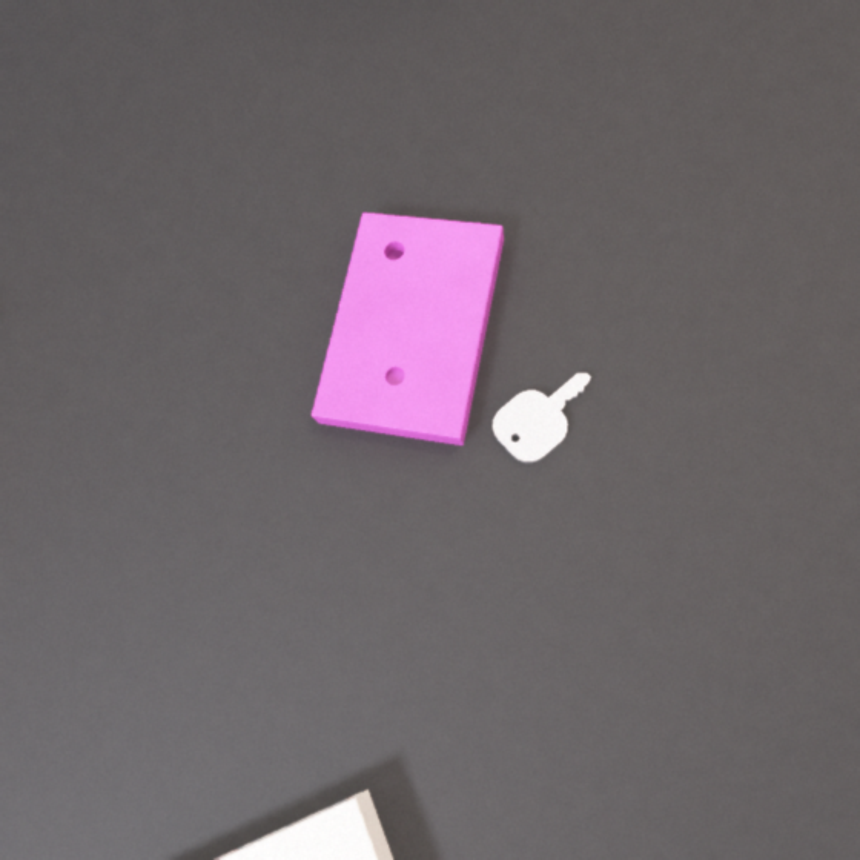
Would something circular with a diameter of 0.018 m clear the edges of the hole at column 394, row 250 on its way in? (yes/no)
No.
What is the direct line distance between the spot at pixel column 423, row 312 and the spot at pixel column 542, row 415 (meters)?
0.066 m.
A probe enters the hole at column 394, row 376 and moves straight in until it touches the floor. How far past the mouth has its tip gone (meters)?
0.004 m.
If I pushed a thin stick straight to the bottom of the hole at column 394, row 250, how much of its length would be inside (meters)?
0.008 m.
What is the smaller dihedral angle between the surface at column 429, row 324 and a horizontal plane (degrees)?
0 deg.
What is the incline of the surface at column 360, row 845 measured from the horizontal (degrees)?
0 deg.
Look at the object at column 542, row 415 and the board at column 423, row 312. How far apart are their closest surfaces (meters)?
0.011 m.
